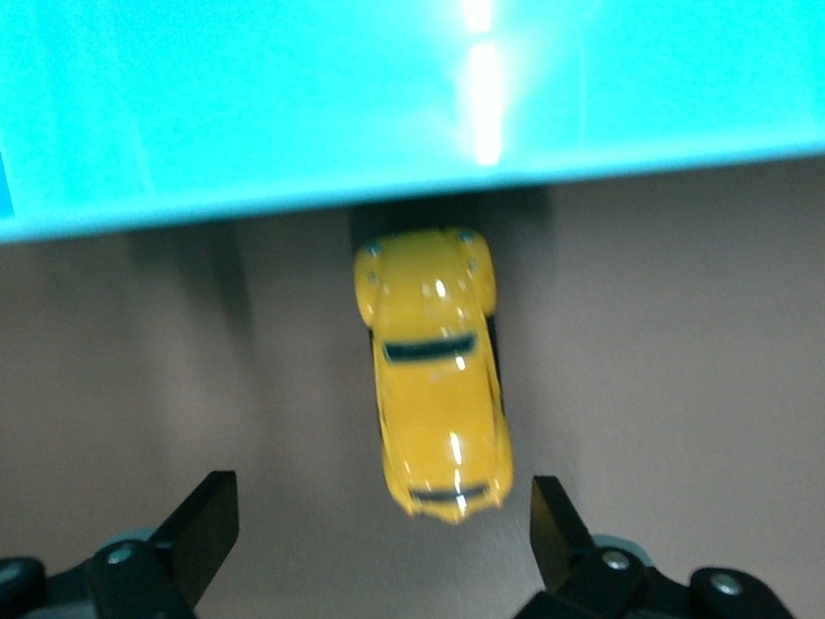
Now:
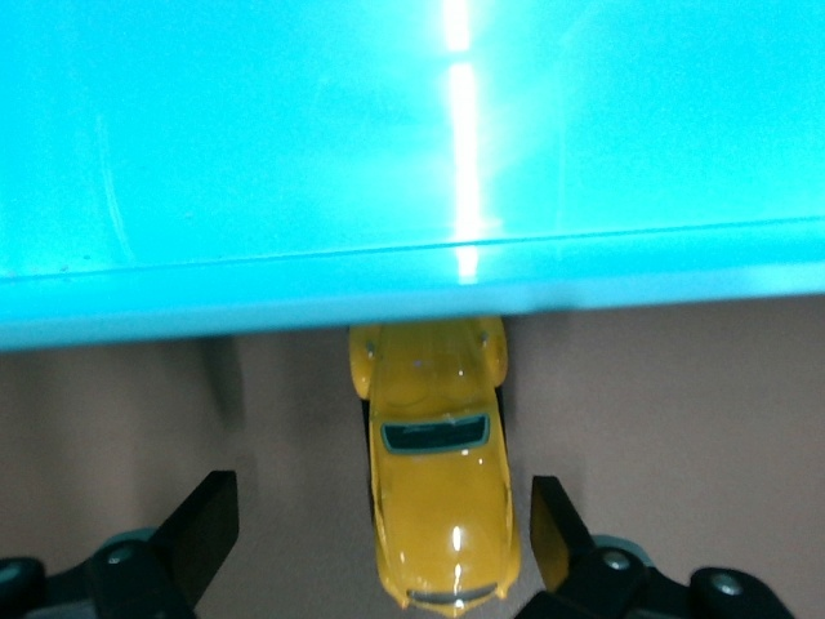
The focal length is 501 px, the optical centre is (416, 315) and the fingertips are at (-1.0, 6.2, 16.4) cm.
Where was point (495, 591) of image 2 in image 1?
[489, 490]
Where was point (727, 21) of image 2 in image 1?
out of view
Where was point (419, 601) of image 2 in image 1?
[423, 501]
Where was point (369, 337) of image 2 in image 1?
[371, 268]
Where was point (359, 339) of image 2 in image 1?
[362, 271]
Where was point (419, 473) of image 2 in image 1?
[417, 383]
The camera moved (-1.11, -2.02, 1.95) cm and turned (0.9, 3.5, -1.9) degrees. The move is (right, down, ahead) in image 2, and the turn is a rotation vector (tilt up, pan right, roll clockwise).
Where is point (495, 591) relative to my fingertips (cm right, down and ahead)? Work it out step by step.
Match in image 1: (489, 490)
Lens distortion: small
Without the rotation = (489, 490) rotated by (-0.9, -3.5, 1.9) degrees = (452, 500)
Parallax in y = 500 - 591 = -91 px
Pixels from centre = 500 - 315 = 185 px
Depth = (focal length × move down - pixels from centre × move ahead) / parallax = (501 × (-2.02) - 185 × 1.95) / (-91) = (-1012.02 - 360.75) / (-91) = -1372.77 / (-91) = 15.1 cm
Right of the camera = (x - centre x) × depth / focal length = (495 - 416) × 15.1 / 501 = 2.4 cm
Down from the camera = (y - centre y) × depth / focal length = (591 - 315) × 15.1 / 501 = 8.3 cm
Offset = (right, down, depth) - fingertips = (2.4, 8.3, 15.1) - (-1.0, 6.2, 16.4) = (3.4, 2.1, -1.3) cm
Would closing now pinch that exact spot? no
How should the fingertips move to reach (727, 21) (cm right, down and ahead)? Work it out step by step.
Match in image 1: out of view, so can't triangulate
Depth by eye ≈ 15.8 cm
Right of the camera ≈ 9.9 cm
Down from the camera ≈ -9.4 cm
Offset = (right, down, depth) - fingertips = (9.9, -9.4, 15.8) - (-1.0, 6.2, 16.4) = (10.9, -15.6, -0.6) cm
Would closing now pinch that exact spot? no
